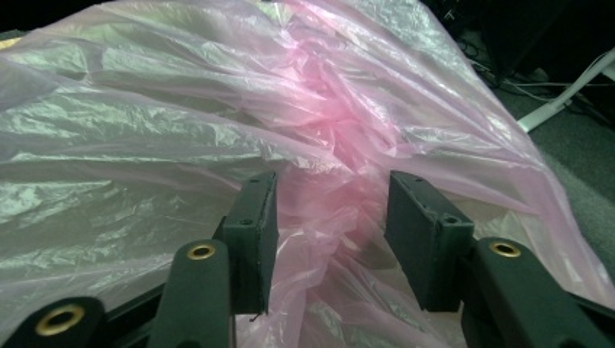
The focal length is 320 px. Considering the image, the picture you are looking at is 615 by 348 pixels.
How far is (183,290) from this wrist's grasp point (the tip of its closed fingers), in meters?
0.066

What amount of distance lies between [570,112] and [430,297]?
199.8cm

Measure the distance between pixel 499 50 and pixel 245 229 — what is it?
70.12 inches

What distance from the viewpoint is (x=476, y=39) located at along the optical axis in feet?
5.792

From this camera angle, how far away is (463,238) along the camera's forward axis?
2.83 inches

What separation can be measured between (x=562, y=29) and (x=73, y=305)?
1.726 m

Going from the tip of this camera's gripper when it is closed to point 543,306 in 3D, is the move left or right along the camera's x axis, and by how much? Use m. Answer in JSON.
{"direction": "right", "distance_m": 0.030}

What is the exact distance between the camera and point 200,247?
0.224ft

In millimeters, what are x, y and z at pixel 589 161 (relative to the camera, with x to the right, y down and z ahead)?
(1259, -54, 1395)

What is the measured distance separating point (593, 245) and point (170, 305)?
1.567 m

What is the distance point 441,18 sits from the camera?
1516mm

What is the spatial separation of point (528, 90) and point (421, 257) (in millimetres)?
1915

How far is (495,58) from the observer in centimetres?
147.6

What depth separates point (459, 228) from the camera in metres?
0.071

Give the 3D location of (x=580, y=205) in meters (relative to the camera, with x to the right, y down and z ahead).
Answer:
(1.097, 0.125, 1.253)

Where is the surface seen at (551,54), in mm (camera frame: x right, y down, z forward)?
(1156, -565, 1477)

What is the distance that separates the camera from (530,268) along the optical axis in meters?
0.061

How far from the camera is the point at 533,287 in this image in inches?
2.19

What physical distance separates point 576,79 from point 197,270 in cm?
200.0

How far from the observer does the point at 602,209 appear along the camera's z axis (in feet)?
4.123

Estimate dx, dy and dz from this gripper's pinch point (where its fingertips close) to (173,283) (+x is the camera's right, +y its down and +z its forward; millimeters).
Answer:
(-33, 14, -54)
